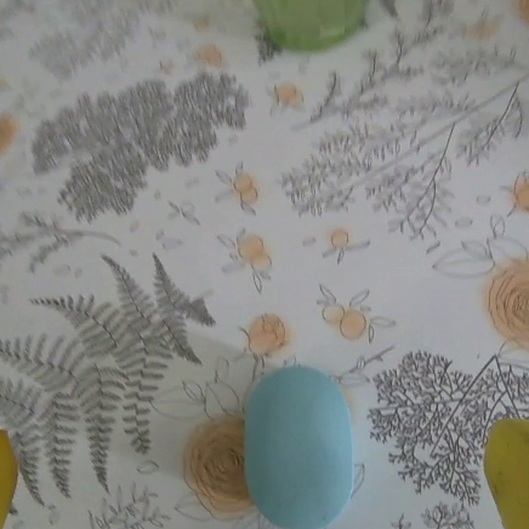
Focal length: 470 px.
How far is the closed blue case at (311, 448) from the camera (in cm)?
17.2
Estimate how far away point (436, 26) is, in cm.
26.2
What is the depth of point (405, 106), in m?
0.247
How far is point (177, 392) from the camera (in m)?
0.215
